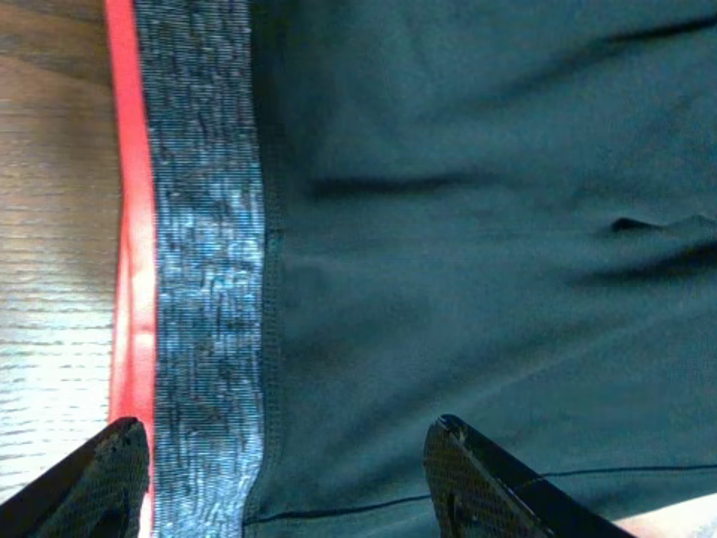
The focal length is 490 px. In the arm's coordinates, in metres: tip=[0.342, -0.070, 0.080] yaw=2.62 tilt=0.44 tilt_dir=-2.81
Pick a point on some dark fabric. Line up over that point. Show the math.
Dark fabric: pixel (193, 32)
Going straight down, the gripper lands at: (216, 330)
Error right in the image ≈ -0.007 m
Error up in the image ≈ 0.104 m
Image right, in the arm's axes = (cos(yaw), sin(yaw)) = (cos(2.62), sin(2.62)) = (-0.867, 0.498)
Image up, in the arm's axes = (-sin(yaw), cos(yaw)) = (-0.498, -0.867)
Move = error right × image right + error up × image up = -0.007 × (-0.867, 0.498) + 0.104 × (-0.498, -0.867) = (-0.046, -0.094) m
Goal = tip + move = (0.342, -0.070) + (-0.046, -0.094) = (0.296, -0.164) m
Length of the move = √((-0.046)² + (-0.094)²) = 0.105 m
Already lined up (within 0.02 m)? 0.105 ≥ 0.02, so no
